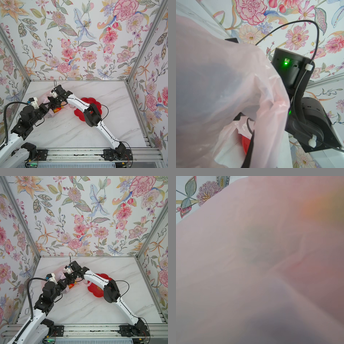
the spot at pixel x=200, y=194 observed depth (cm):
35.2
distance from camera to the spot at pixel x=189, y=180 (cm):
31.7
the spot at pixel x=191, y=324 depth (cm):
10.3
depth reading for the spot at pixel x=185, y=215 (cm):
36.4
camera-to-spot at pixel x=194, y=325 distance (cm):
10.3
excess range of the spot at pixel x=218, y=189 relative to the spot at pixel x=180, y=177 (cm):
6.7
